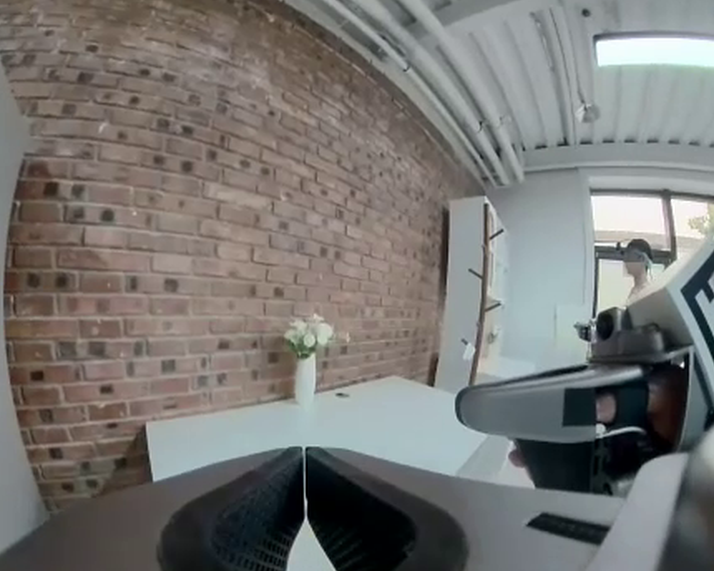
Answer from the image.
the surface at (298, 384) to the surface at (469, 223) straight line: 155.9 centimetres
camera range to the white worktop at (259, 434): 57.8 centimetres
sensor-to-vase at (304, 377) distance: 82.0 centimetres
Distance (the white worktop at (259, 434), the vase at (304, 377)): 26.9 centimetres
the surface at (361, 246) vs the surface at (364, 417) closest: the surface at (364, 417)
